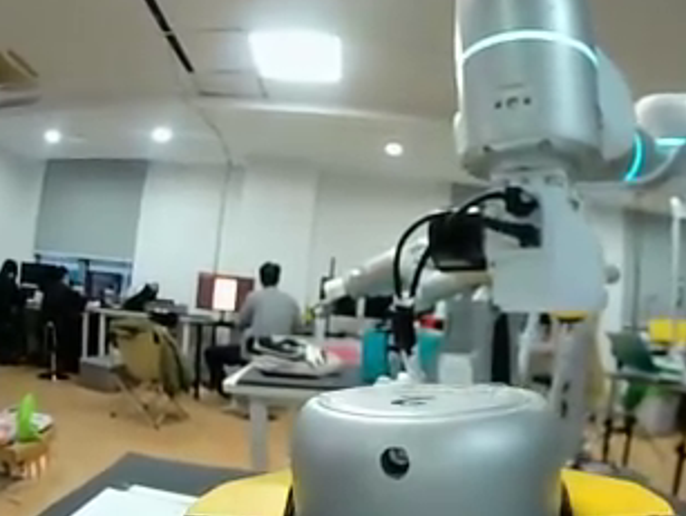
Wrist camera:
- range to the surface at column 175, row 18: 2.63 meters
- the surface at column 660, row 313-the surface at column 135, row 503 closer to camera: the surface at column 135, row 503
- the surface at column 351, row 454 depth from viewpoint: 0.07 meters
- the surface at column 305, row 190 farther than the surface at column 667, row 387 by: 3.11 meters
- measured distance the surface at column 660, row 313 to the surface at column 351, row 454: 4.80 meters
